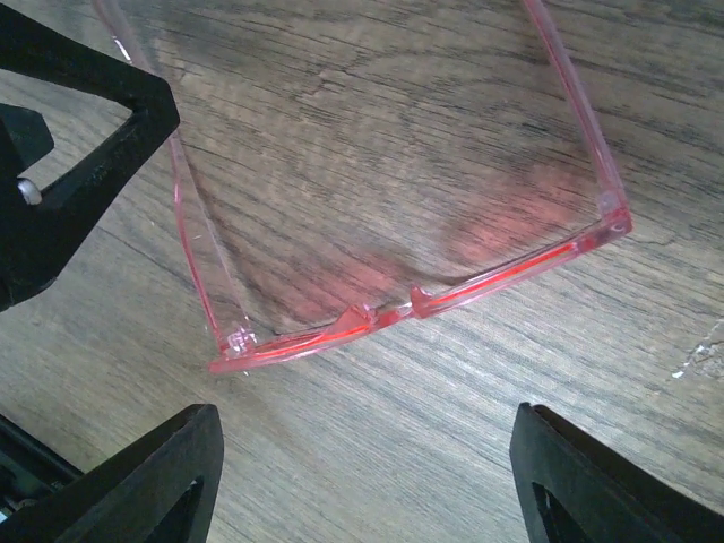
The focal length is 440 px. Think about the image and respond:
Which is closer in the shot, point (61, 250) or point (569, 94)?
point (61, 250)

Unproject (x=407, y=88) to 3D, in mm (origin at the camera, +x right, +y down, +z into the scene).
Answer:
(16, -61, 147)

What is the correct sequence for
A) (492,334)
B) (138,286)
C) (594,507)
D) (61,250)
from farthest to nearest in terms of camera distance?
(138,286), (492,334), (61,250), (594,507)

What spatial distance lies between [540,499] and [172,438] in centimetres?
6.8

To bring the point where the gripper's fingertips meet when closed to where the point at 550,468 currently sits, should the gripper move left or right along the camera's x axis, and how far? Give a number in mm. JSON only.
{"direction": "right", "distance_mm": 32}

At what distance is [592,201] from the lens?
137mm

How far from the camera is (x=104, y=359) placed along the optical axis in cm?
25.2

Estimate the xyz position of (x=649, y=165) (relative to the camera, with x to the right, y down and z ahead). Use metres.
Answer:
(0.085, -0.031, 0.128)

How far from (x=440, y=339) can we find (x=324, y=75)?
0.106 metres

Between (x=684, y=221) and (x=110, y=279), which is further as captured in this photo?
(x=110, y=279)

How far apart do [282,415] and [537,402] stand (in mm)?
117

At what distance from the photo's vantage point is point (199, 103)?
178 mm

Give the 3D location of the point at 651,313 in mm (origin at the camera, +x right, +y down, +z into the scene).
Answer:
(93, 14, 140)

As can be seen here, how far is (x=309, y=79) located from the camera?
0.520 ft

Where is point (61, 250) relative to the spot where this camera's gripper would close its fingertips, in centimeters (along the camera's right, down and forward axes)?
(-7.1, -3.9, 0.6)

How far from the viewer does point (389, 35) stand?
0.473ft

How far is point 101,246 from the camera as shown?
0.736 feet

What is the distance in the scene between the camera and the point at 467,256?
15.6cm

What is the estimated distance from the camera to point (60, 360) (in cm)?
26.9

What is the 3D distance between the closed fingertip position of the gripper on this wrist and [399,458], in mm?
112

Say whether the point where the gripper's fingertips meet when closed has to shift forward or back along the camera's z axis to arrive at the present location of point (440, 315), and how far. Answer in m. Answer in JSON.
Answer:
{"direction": "forward", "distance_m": 0.072}

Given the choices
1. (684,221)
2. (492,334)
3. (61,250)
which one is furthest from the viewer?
(492,334)

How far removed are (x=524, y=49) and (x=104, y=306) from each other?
232mm

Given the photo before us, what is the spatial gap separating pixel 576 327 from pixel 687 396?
4.1 centimetres

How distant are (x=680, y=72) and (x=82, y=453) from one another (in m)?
0.367

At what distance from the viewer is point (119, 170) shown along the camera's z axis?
12.2 cm
